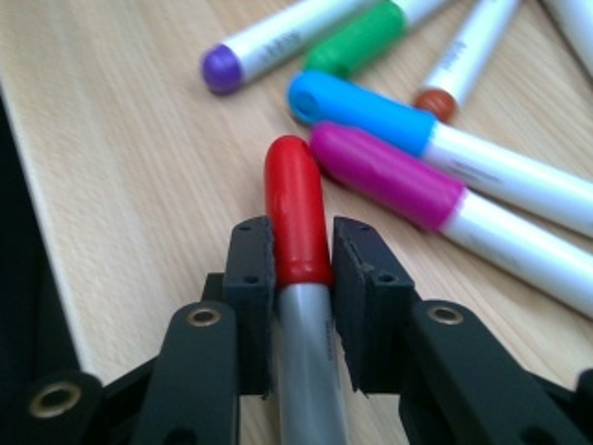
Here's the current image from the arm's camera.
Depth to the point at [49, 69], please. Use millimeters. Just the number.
136
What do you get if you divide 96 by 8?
Dividing 96 by 8 gives 12.
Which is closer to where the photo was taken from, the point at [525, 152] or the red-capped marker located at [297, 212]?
red-capped marker located at [297, 212]
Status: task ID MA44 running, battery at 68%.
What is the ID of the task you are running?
The task ID is MA44.
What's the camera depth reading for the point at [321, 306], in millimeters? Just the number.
86
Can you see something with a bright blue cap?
Yes, there is a marker with a bright blue cap.
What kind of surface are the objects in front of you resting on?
A light wood-grain tabletop
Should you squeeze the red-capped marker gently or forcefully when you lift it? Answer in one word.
Gently
